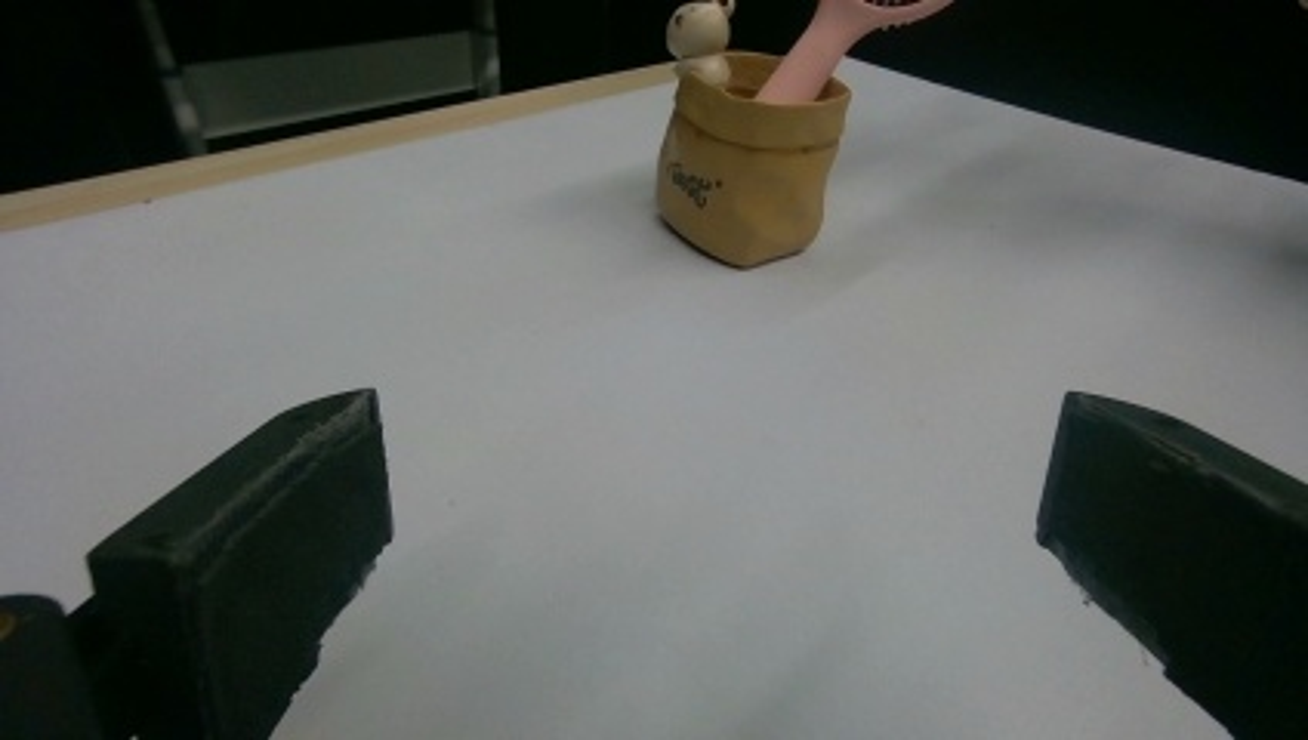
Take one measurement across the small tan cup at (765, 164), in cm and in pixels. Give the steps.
True span: about 7.7 cm
Endpoints: (663, 140), (825, 178)
Span in pixels = sqrt((825 - 663)^2 + (178 - 140)^2) = 166 px
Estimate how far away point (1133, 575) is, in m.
0.072
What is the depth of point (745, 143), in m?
0.279
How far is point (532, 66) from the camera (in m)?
1.962
